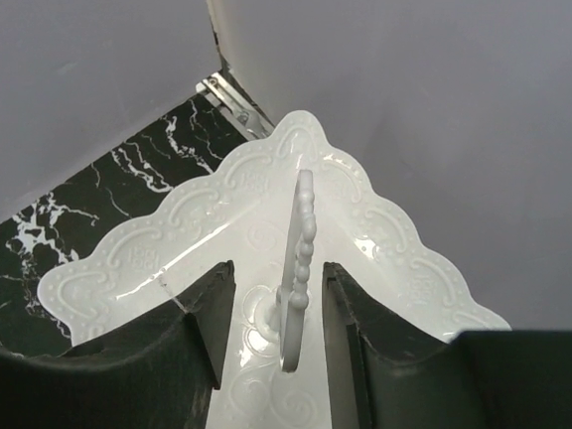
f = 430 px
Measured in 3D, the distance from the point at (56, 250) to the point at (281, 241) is 14.0 in.
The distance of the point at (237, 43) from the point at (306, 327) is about 15.1 in.
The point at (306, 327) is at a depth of 7.3 in.
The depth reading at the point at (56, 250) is 18.0 in.
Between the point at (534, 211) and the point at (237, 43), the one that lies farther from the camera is the point at (237, 43).
